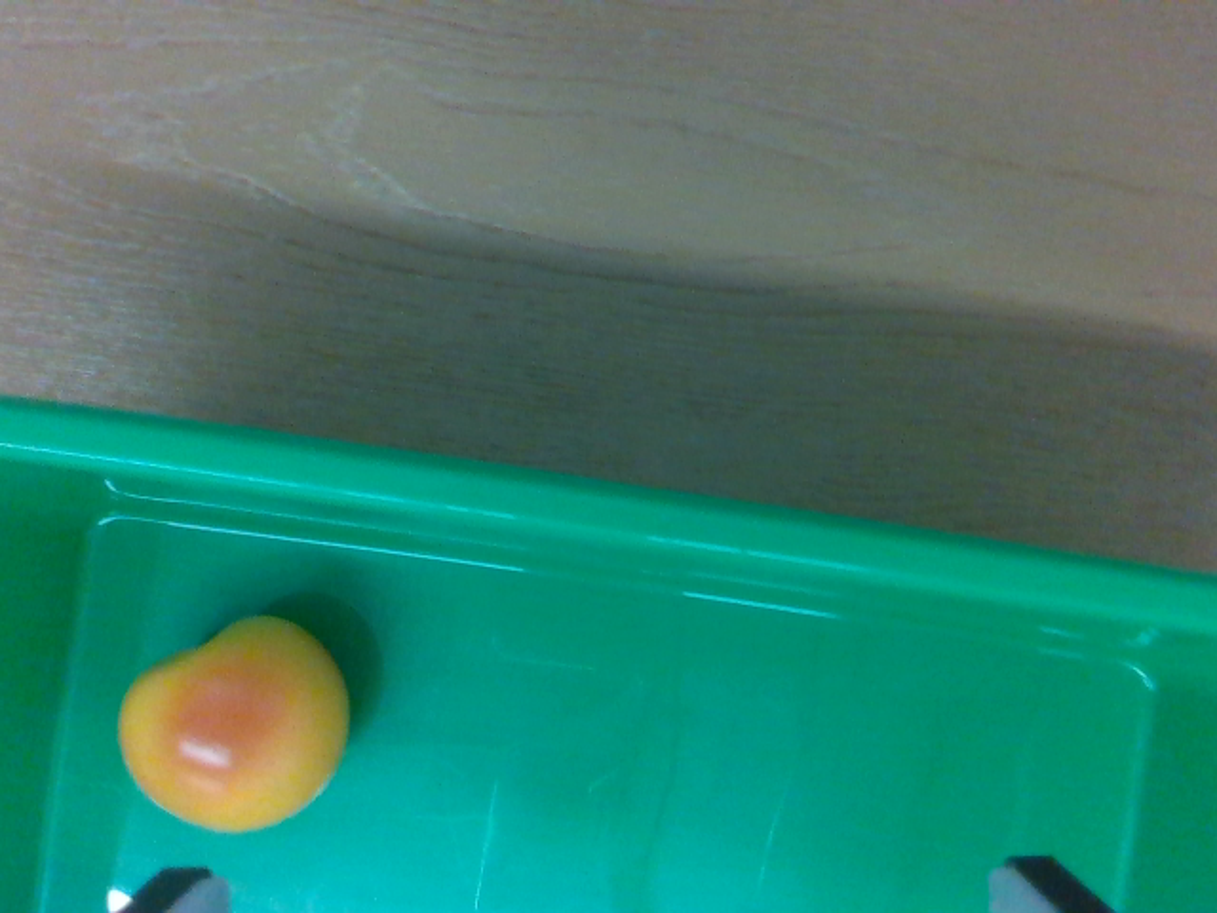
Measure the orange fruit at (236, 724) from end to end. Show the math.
True span ≈ 5.4 cm
Opposite edges: (195, 648), (286, 818)
Span in the image = √((286 - 195)² + (818 - 648)²) = 193 px
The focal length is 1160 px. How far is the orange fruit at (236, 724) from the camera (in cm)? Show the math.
Depth = focal length × true span / span in the image = 1160 × 5.4 / 193 = 32.5 cm
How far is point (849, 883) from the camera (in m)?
0.373
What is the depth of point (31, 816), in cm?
36.0
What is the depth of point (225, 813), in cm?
32.0
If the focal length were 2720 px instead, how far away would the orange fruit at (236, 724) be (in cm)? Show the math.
Depth = focal length × true span / span in the image = 2720 × 5.4 / 193 = 76.1 cm
